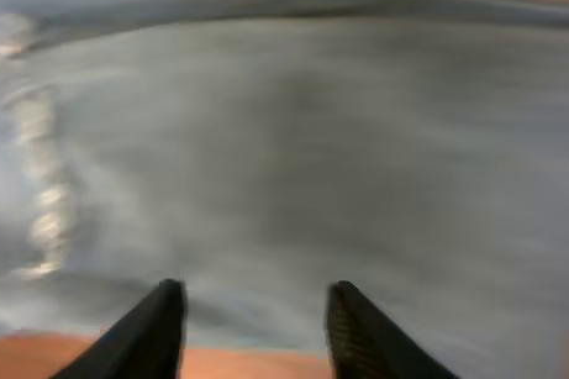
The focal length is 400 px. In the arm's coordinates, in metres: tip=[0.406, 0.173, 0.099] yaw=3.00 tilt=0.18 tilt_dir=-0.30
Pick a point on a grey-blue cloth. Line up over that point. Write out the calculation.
Grey-blue cloth: at (295, 145)
Where the gripper would land: (293, 143)
Gap right in the image ≈ 0.000 m
Gap up in the image ≈ -0.001 m
Image right, in the arm's axes = (cos(yaw), sin(yaw)) = (cos(3.00), sin(3.00)) = (-0.990, 0.141)
Image up, in the arm's axes = (-sin(yaw), cos(yaw)) = (-0.141, -0.990)
Move = gap right · image right + gap up · image up = 0.000 · (-0.990, 0.141) + (-0.001) · (-0.141, -0.990) = (0.000, 0.001) m
Target = tip + move = (0.406, 0.173) + (0.000, 0.001) = (0.406, 0.174) m
Distance to move = √(0.000² + 0.001²) = 0.001 m
Lined up to begin with (within 0.02 m)? 0.001 < 0.02, so yes
